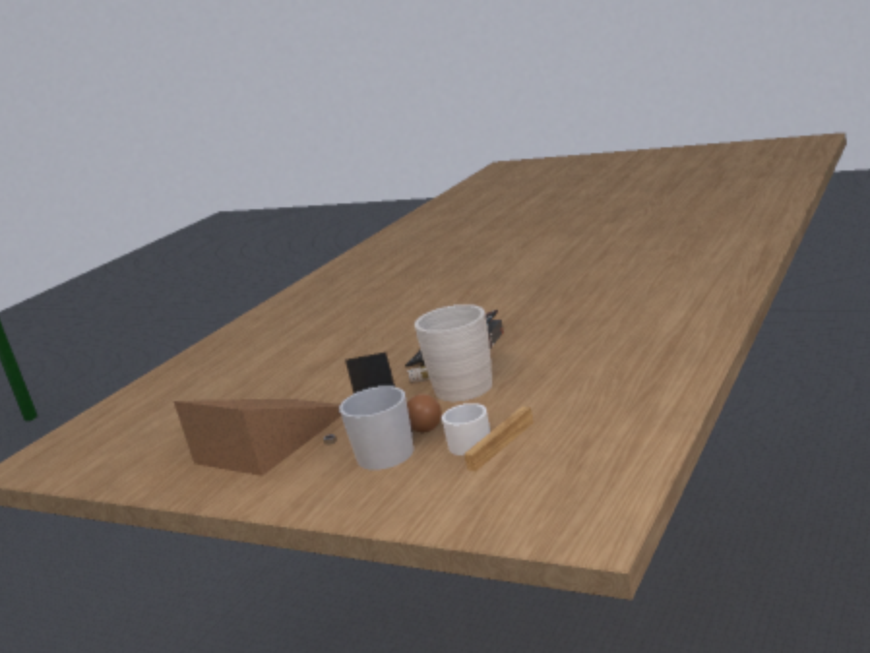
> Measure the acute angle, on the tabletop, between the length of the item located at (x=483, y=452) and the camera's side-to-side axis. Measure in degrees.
51
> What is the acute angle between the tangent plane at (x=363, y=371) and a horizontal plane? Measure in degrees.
90
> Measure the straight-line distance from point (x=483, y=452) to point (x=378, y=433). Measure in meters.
0.111
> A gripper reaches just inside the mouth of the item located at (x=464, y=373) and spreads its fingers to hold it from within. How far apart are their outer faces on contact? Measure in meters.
0.075
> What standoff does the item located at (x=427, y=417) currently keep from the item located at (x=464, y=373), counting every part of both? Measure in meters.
0.046
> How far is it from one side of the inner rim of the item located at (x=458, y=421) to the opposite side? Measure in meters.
0.042
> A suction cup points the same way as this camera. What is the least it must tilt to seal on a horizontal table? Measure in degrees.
70
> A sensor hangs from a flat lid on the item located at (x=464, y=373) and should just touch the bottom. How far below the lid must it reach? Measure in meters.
0.090
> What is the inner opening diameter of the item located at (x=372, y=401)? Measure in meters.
0.065
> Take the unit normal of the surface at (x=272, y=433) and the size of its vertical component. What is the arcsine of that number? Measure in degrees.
0
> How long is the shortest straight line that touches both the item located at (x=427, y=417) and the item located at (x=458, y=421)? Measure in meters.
0.026
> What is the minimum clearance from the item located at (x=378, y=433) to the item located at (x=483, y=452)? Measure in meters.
0.077
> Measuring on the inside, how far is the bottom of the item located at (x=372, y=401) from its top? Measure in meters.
0.058
